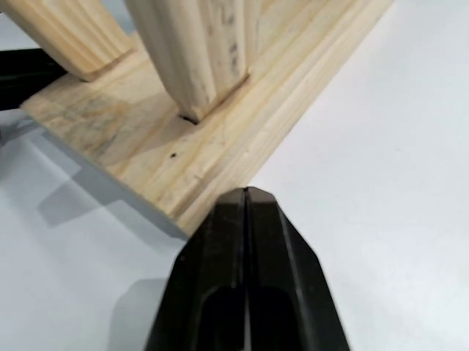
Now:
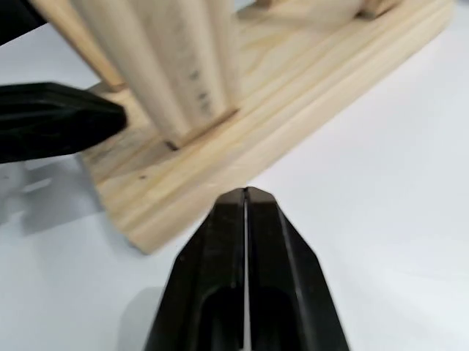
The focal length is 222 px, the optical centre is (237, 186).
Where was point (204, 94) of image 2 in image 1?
moved
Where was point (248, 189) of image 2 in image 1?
on the gripper
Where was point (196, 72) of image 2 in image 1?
moved
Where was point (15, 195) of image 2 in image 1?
out of view
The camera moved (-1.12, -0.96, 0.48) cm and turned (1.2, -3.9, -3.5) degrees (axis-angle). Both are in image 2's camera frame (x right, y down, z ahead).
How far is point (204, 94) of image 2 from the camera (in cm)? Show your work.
Match in image 1: it moved, so can't triangulate
Estimated depth ~ 9.2 cm
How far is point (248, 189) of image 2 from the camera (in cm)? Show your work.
Match in image 1: it moves with the camera, so can't triangulate
Estimated depth ~ 10.0 cm
